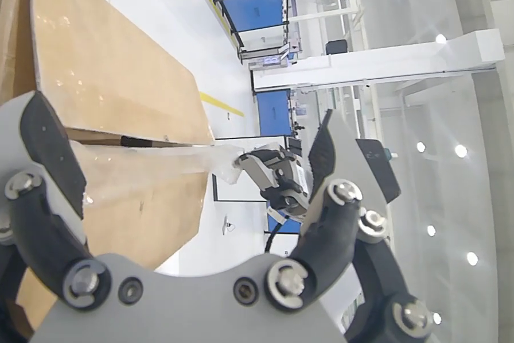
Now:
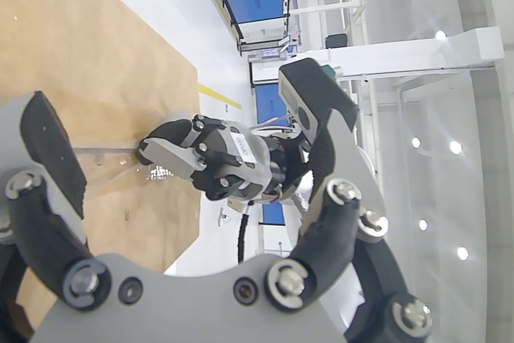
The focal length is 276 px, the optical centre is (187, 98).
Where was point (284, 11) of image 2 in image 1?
[284, 19]
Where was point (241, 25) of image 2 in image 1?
[241, 33]
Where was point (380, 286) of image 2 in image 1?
on the gripper
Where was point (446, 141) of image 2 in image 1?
[451, 144]
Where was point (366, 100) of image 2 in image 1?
[369, 106]
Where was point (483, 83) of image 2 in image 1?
[485, 85]
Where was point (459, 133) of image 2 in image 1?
[463, 136]
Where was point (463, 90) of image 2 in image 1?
[465, 93]
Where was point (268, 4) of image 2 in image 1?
[267, 13]
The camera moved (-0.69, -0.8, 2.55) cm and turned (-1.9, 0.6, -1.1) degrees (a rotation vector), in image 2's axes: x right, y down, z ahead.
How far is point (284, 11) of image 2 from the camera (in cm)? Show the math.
Same point in image 1: (284, 19)
Lens distortion: small
With the camera's turn undone = (284, 19) rotated by (1.9, -0.6, 1.1) degrees = (283, 11)
Disparity in x = 283 - 284 = -1 px, too small to triangulate
Estimated depth ≈ 399.2 cm
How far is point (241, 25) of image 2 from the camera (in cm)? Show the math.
Same point in image 1: (241, 33)
Lens distortion: small
With the camera's turn undone = (241, 33) rotated by (1.9, -0.6, 1.1) degrees = (240, 24)
Disparity in x = 240 - 241 = -1 px, too small to triangulate
Estimated depth ≈ 445.0 cm
